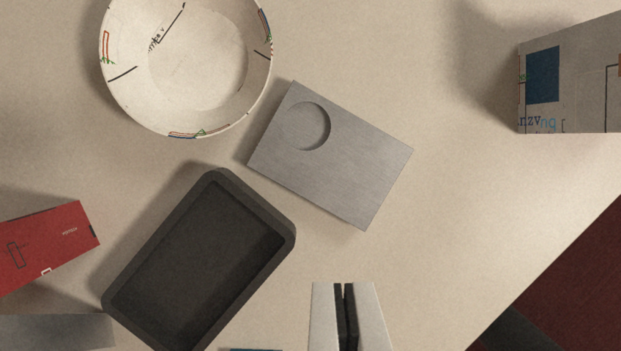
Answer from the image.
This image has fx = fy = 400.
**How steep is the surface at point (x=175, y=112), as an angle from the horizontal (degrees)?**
53 deg

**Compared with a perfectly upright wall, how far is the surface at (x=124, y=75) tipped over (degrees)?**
34 deg

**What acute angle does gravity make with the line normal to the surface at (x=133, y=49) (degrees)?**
54 deg

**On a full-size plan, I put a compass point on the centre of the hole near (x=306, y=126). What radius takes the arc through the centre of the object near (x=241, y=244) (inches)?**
6 inches

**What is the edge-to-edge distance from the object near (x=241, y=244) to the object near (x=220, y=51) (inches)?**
1 inch

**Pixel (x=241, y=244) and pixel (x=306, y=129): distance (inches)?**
4 inches

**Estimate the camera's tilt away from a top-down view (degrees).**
6 deg

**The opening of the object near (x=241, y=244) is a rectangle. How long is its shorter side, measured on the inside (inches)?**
3 inches

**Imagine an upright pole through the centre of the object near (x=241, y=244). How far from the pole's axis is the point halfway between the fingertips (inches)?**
5 inches

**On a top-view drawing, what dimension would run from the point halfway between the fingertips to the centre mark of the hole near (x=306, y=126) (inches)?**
2 inches

